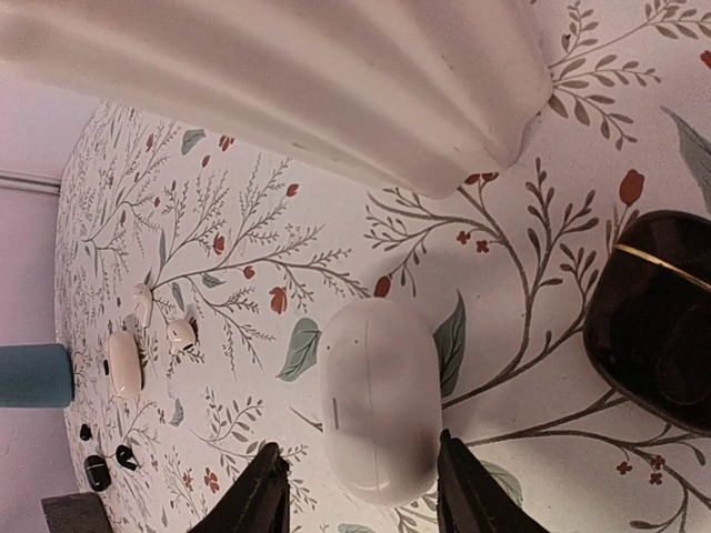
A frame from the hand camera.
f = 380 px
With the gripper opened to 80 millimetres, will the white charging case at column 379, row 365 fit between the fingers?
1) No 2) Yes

2

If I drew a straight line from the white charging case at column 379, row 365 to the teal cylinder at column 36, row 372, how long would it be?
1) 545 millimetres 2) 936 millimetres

1

